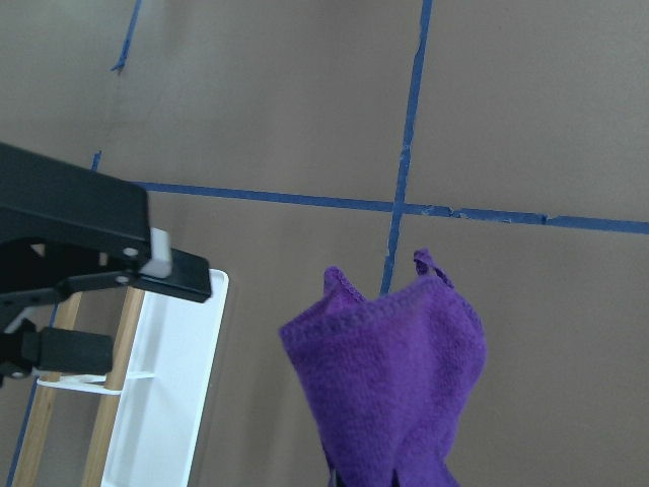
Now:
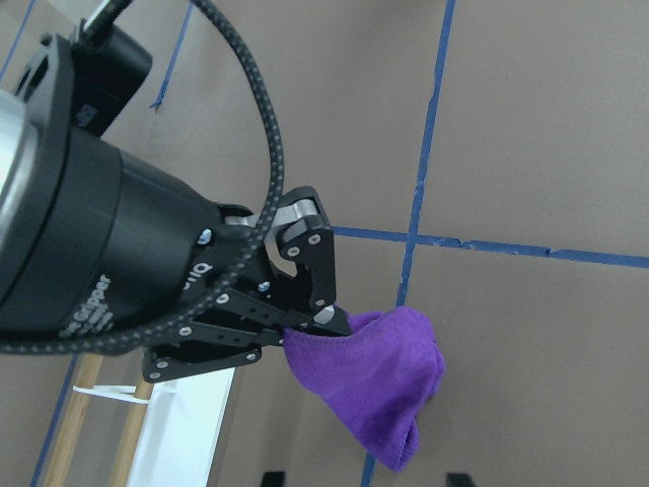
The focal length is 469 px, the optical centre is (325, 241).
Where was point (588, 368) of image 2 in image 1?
[587, 342]
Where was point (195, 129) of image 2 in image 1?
[161, 93]
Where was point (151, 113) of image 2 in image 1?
[113, 76]
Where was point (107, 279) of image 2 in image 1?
moved
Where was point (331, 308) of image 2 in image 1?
moved
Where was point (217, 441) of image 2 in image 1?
[199, 427]
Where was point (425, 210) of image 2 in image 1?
[412, 177]
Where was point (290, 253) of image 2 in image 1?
moved
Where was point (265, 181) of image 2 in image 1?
[239, 148]
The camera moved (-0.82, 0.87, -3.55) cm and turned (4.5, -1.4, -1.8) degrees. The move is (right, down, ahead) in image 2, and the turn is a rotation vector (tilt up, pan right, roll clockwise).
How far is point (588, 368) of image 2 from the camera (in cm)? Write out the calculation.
Match in image 1: (587, 342)
Lens distortion: small
Corrected for the turn = (587, 342) rotated by (-4.5, 1.4, 1.8) degrees = (604, 392)
Parallax in y = 392 - 368 = 24 px
Pixels from centre = 392 - 241 = 151 px
Depth = (focal length * move down - pixels from centre * move ahead) / parallax = (469 * 0.87 - 151 * (-3.55)) / 24 = (408.03 - (-536.05)) / 24 = 944.08 / 24 = 39.3 cm
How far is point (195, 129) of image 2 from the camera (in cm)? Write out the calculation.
Match in image 1: (161, 93)
Lens distortion: small
Corrected for the turn = (161, 93) rotated by (-4.5, 1.4, 1.8) degrees = (181, 129)
Parallax in x = 181 - 195 = -14 px
Pixels from centre = 181 - 325 = -144 px
Depth = (focal length * move right - pixels from centre * move ahead) / parallax = (469 * (-0.82) - (-144) * (-3.55)) / (-14) = (-384.58 - 511.2) / (-14) = -895.78 / (-14) = 64.0 cm
